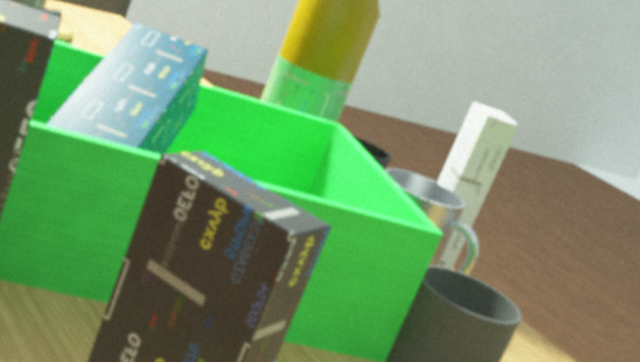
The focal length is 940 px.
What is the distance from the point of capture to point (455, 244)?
3.323 feet

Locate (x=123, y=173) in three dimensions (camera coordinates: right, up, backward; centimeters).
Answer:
(-13.9, 0.5, -65.3)

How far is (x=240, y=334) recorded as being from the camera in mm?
466

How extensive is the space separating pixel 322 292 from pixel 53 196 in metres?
0.224

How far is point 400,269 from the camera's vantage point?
0.751 m

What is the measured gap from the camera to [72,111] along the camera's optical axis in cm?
70.5

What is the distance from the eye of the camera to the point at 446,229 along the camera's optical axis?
0.940 metres

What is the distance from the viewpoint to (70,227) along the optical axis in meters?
0.658

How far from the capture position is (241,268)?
0.463m

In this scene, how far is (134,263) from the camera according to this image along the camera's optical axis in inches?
19.49

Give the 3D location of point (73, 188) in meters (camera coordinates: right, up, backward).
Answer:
(-0.173, -0.006, -0.647)

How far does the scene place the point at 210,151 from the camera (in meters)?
0.939

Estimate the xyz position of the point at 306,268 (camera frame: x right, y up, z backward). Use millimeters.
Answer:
(-7, -44, -478)
